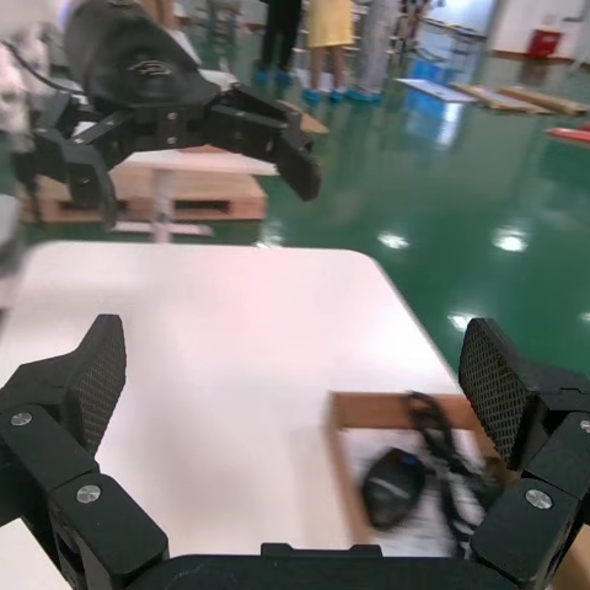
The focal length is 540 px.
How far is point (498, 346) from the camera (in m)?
0.131
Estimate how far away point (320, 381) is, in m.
0.647
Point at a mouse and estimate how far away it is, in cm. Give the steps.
Position in the image: (391, 486)
Edge pixels: (364, 474), (417, 505)
Span in the image = √((417 - 364)² + (505 - 474)²) = 61 px
True span ≈ 5.5 cm
Depth = focal length × true span / span in the image = 540 × 5.5 / 61 = 48.7 cm
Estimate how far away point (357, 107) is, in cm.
440.7
